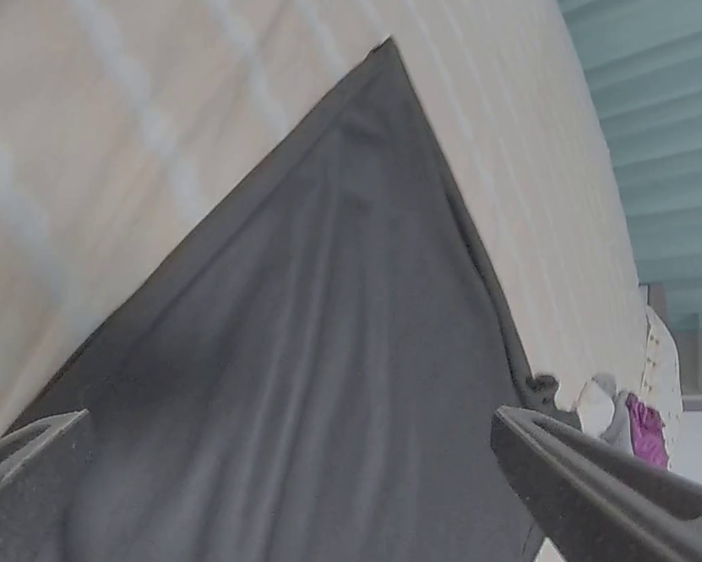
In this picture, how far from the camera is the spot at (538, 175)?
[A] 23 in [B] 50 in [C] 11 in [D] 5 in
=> A
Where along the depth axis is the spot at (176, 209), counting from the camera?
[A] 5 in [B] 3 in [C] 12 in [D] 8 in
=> D
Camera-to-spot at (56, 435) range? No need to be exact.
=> 3 in.
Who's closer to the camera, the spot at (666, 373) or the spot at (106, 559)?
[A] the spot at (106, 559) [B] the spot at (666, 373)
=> A
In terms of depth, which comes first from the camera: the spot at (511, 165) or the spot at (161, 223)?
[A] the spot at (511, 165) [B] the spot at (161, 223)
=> B
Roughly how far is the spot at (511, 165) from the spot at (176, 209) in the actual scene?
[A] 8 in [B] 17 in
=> B
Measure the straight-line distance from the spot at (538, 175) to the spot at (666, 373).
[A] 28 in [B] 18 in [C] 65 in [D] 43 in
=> D
